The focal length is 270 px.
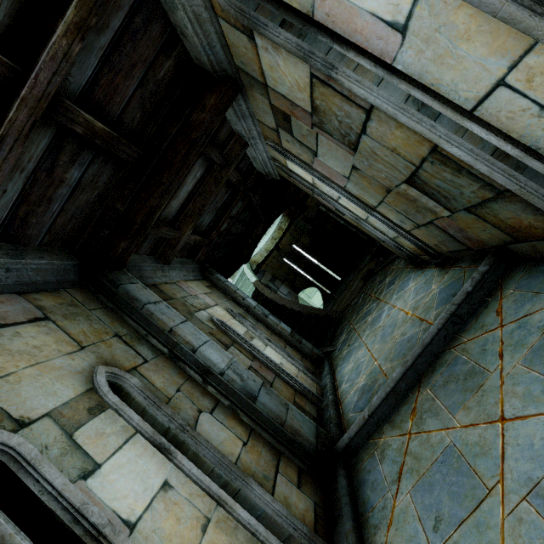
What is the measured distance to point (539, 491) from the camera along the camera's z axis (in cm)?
147

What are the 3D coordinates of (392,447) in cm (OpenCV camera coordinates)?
(120, 176, 272)

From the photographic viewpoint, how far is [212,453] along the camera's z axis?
237 cm

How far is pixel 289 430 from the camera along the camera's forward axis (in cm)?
322

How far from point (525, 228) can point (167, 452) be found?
3551 millimetres

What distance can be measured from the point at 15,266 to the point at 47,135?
1.31 m

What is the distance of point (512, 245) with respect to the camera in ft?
9.10

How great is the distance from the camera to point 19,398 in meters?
1.82

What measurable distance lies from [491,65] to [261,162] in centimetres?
518

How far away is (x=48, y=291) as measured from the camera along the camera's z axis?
2.90 meters

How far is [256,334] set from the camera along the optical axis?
5742 millimetres

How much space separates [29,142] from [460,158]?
3.66m

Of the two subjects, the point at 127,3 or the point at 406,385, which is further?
the point at 406,385

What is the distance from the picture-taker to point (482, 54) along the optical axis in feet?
4.57

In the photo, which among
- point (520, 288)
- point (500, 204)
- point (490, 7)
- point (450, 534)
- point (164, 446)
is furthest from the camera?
point (520, 288)

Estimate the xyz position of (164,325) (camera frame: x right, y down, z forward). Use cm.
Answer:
(-136, 68, 345)

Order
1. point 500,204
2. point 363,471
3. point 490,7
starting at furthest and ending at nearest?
1. point 363,471
2. point 500,204
3. point 490,7

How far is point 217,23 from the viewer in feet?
8.73

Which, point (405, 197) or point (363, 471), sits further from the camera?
point (405, 197)

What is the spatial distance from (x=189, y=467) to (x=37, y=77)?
3.11 m

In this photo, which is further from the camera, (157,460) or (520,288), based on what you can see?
(520,288)

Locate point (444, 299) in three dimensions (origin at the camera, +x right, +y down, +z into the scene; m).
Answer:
(2.38, 0.38, 3.74)

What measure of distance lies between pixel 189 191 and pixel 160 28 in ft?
8.29
